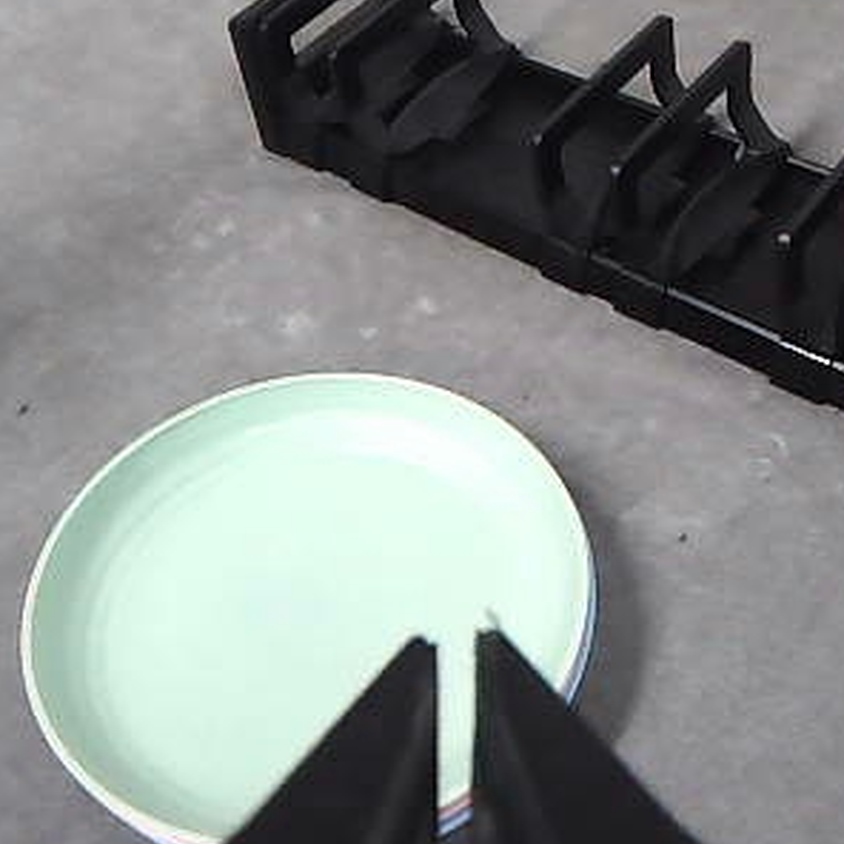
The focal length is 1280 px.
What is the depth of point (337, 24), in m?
0.661
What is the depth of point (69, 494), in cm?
54.9
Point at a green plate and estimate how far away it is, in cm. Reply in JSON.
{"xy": [303, 523], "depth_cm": 51.2}
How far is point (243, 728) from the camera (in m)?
0.458
